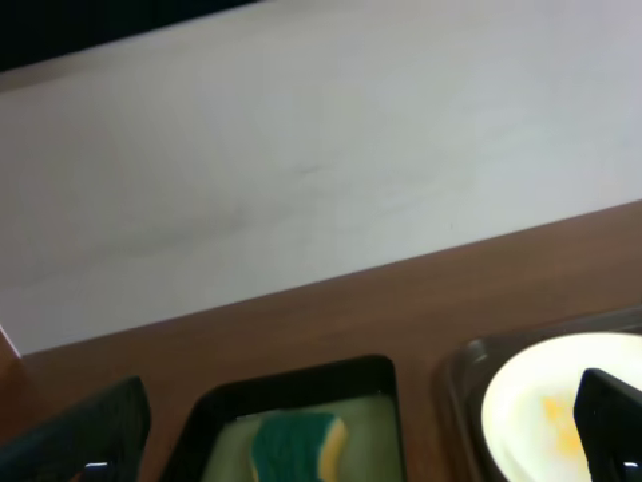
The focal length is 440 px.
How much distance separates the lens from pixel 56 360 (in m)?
0.674

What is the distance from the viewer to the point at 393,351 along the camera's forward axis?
0.458 m

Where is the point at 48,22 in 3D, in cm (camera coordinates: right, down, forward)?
(-32.1, -26.0, 54.9)

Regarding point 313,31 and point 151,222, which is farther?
point 151,222

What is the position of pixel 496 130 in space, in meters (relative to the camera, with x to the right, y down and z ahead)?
(0.242, -0.152, 0.575)

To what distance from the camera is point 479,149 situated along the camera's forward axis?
587 millimetres

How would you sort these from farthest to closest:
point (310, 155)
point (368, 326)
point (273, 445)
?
point (310, 155) > point (368, 326) > point (273, 445)

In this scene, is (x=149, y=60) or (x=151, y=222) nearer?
(x=149, y=60)

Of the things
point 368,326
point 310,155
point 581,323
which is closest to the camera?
point 581,323

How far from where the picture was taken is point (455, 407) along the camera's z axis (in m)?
0.359

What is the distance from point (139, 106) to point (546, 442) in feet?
1.934

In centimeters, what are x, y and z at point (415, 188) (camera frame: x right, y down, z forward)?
(13.6, -7.6, 61.2)

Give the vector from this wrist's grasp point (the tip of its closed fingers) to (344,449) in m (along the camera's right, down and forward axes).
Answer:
(0.011, 0.138, 0.262)

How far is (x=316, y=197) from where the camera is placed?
2.050 ft

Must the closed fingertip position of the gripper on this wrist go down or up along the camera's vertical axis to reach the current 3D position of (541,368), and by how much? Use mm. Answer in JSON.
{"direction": "down", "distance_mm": 76}

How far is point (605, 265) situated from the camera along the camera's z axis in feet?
1.579

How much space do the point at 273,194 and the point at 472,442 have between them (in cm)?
41.7

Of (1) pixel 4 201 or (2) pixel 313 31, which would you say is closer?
(2) pixel 313 31

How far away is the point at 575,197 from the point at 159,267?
62.8 cm

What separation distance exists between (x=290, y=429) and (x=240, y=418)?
9.4cm

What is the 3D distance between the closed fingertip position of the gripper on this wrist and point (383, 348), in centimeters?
38.7

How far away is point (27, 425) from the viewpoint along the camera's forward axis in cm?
53.7

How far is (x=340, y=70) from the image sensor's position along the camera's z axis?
0.560 meters

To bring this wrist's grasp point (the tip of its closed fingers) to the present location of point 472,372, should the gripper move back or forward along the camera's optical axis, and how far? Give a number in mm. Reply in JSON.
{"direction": "forward", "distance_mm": 298}

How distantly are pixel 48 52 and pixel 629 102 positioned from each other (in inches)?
29.63

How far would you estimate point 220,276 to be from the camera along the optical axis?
678 mm

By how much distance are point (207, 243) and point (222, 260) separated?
0.110 ft
